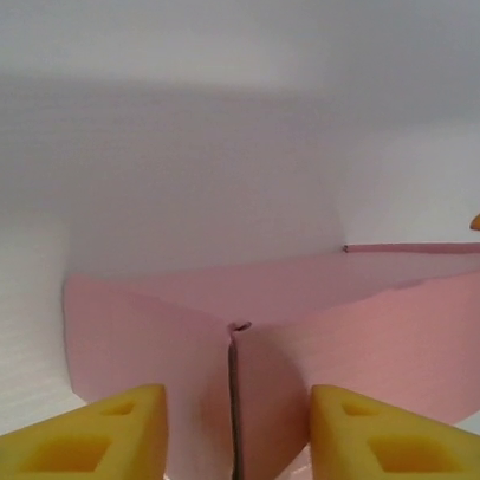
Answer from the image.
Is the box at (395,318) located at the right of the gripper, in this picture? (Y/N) Y
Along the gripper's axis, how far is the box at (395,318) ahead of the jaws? 2.2 cm
